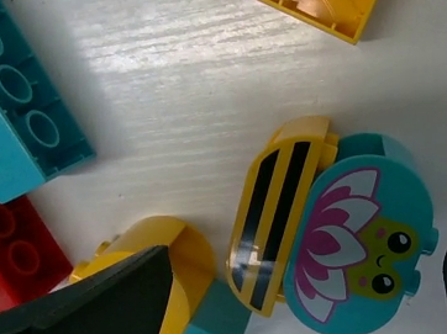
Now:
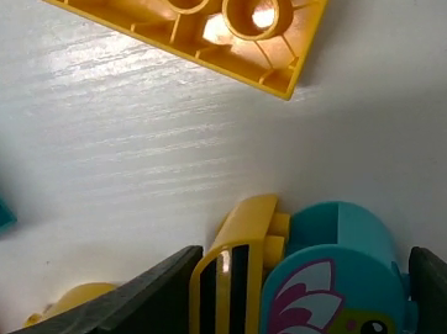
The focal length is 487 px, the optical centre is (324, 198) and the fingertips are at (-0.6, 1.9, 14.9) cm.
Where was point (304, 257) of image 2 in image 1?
[354, 163]
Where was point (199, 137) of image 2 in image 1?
[265, 84]
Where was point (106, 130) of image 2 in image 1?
[184, 75]
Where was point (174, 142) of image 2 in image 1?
[242, 88]
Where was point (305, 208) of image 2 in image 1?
[353, 134]
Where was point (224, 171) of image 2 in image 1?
[283, 115]
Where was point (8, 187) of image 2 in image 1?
[91, 125]
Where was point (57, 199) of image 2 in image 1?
[134, 136]
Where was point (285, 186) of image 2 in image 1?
[336, 120]
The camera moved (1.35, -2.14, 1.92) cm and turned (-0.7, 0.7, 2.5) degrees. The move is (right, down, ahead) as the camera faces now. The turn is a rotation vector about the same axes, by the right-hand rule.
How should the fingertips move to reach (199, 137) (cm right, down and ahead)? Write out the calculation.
Match in image 1: (265, 84)
Lens distortion: small
Corrected for the turn = (265, 84) rotated by (0.7, -0.7, -2.5) degrees = (254, 80)
Disparity in y = 80 - 137 = -57 px
Pixels from centre = 80 - 198 = -118 px
Depth = (focal length * move down - pixels from centre * move ahead) / disparity = (487 * (-2.14) - (-118) * 1.92) / (-57) = (-1042.18 - (-226.56)) / (-57) = -815.62 / (-57) = 14.3 cm
Right of the camera = (x - centre x) * depth / focal length = (199 - 324) * 14.3 / 487 = -3.7 cm
Down from the camera = (y - centre y) * depth / focal length = (137 - 198) * 14.3 / 487 = -1.8 cm
From the fingertips = (right, down, depth) - fingertips = (-3.7, -1.8, 14.3) - (-0.6, 1.9, 14.9) = (-3.1, -3.7, -0.6) cm
Between the fingers? no
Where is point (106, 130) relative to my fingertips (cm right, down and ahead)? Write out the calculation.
Match in image 1: (184, 75)
Lens distortion: small
Corrected for the turn = (184, 75) rotated by (0.7, -0.7, -2.5) degrees = (172, 75)
Disparity in x = 172 - 106 = 66 px
Pixels from centre = 172 - 324 = -152 px
Depth = (focal length * move right - pixels from centre * move ahead) / disparity = (487 * 1.35 - (-152) * 1.92) / 66 = (657.45 - (-291.84)) / 66 = 949.29 / 66 = 14.4 cm
Right of the camera = (x - centre x) * depth / focal length = (106 - 324) * 14.4 / 487 = -6.4 cm
Down from the camera = (y - centre y) * depth / focal length = (130 - 198) * 14.4 / 487 = -2.0 cm
From the fingertips = (right, down, depth) - fingertips = (-6.4, -2.0, 14.4) - (-0.6, 1.9, 14.9) = (-5.8, -3.9, -0.5) cm
Between the fingers? no
